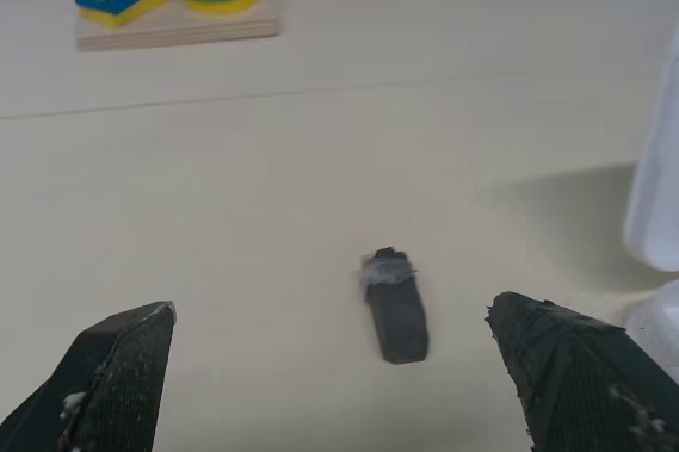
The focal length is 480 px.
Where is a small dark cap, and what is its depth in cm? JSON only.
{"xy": [396, 305], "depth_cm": 15.7}
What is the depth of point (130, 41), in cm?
30.4
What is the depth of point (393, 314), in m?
0.155
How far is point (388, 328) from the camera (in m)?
0.154
